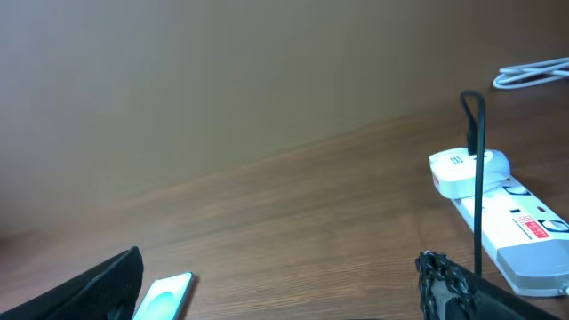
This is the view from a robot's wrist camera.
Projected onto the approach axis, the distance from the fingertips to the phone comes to eighteen centimetres.
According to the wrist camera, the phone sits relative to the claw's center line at twenty-four centimetres down.
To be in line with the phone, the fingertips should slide fifteen centimetres left.
